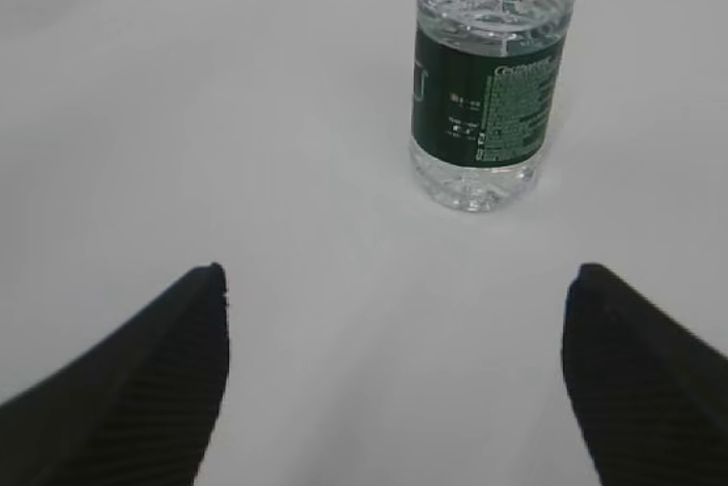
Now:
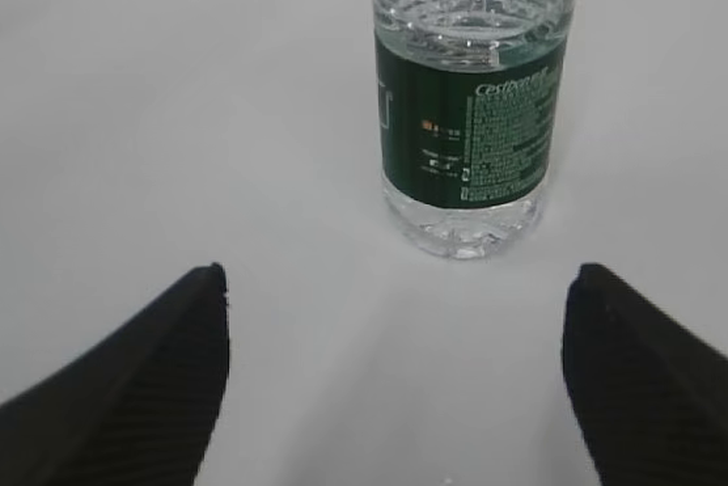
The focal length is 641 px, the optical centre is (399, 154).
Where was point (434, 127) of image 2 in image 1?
[459, 99]
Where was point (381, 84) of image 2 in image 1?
[418, 64]
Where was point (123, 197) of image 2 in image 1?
[193, 150]
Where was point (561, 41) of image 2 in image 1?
[559, 38]
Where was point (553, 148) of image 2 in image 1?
[549, 131]
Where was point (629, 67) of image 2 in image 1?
[617, 69]
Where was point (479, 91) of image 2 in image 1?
[497, 71]
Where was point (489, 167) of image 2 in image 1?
[500, 133]
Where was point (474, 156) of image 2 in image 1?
[489, 124]
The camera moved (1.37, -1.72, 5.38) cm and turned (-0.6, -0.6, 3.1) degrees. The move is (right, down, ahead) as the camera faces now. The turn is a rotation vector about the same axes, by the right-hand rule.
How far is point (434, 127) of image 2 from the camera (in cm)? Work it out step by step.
In image 1: (459, 99)
Lens distortion: small
Without the rotation = (459, 99) rotated by (0.6, 0.6, -3.1) degrees = (463, 89)
Parallax in y = 89 - 127 = -38 px
Pixels from centre = 89 - 154 = -65 px
Depth = (focal length * move down - pixels from centre * move ahead) / parallax = (641 * (-1.72) - (-65) * 5.38) / (-38) = (-1102.52 - (-349.7)) / (-38) = -752.82 / (-38) = 19.8 cm
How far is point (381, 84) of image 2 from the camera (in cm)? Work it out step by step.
In image 1: (418, 64)
Lens distortion: small
Without the rotation = (418, 64) rotated by (0.6, 0.6, -3.1) degrees = (420, 56)
Parallax in x = 420 - 381 = 39 px
Pixels from centre = 420 - 399 = 21 px
Depth = (focal length * move right - pixels from centre * move ahead) / parallax = (641 * 1.37 - 21 * 5.38) / 39 = (878.17 - 112.98) / 39 = 765.19 / 39 = 19.6 cm
